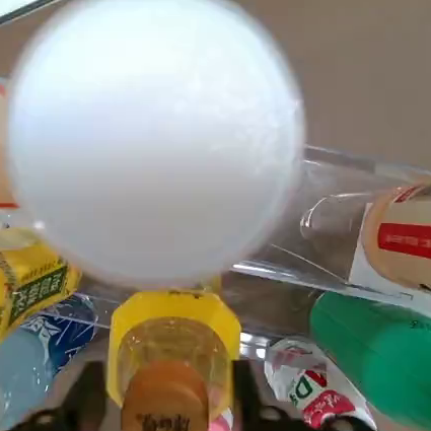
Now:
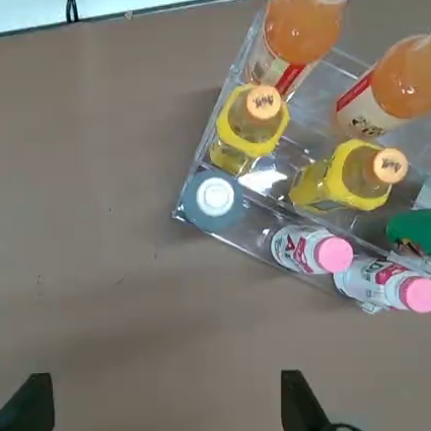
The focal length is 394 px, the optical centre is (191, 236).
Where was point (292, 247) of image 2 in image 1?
hidden
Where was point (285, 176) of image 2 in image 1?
hidden
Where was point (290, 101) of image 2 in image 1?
hidden
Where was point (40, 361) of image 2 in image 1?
out of view
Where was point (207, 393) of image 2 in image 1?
out of view
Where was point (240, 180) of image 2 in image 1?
hidden
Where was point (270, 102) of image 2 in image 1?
out of view
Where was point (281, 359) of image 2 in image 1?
out of view
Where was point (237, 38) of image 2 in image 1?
hidden
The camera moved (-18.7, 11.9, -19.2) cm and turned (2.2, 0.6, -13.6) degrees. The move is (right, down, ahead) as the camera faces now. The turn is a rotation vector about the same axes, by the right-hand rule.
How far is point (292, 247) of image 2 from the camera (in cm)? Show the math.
Match in image 1: hidden, so can't triangulate
Depth by eye ~ 51.1 cm
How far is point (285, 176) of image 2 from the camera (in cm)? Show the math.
Match in image 1: hidden, so can't triangulate
Depth by eye ~ 59.9 cm
